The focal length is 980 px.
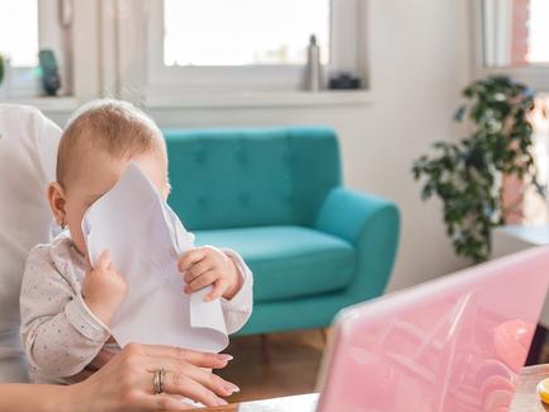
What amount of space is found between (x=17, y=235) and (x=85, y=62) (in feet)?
10.1

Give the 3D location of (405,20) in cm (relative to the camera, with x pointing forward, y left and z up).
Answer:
(481, -60, 86)

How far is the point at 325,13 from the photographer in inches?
191

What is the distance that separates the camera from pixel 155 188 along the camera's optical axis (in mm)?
1154

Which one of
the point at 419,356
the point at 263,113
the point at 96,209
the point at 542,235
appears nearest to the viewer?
the point at 419,356

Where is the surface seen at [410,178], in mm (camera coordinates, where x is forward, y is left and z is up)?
(4866, -638, 129)

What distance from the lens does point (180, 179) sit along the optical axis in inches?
158

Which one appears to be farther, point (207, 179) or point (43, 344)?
point (207, 179)

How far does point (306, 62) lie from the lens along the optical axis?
4798 millimetres

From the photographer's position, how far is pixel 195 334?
1196mm

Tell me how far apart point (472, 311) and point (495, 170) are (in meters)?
3.61

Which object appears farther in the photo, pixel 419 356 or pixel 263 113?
pixel 263 113

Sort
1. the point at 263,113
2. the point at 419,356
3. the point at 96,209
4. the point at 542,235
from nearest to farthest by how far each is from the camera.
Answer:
the point at 419,356 < the point at 96,209 < the point at 542,235 < the point at 263,113

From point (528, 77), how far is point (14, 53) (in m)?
2.22

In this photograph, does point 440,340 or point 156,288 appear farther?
point 156,288

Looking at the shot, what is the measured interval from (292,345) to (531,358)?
0.95m

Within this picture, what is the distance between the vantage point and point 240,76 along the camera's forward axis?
4.67m

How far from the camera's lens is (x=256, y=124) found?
457 centimetres

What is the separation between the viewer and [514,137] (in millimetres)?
4079

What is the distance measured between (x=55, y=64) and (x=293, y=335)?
1.58 metres

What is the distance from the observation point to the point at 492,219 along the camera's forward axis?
4.27m

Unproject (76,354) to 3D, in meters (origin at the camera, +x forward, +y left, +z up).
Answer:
(1.18, 0.24, -0.18)

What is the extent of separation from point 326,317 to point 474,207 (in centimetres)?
84
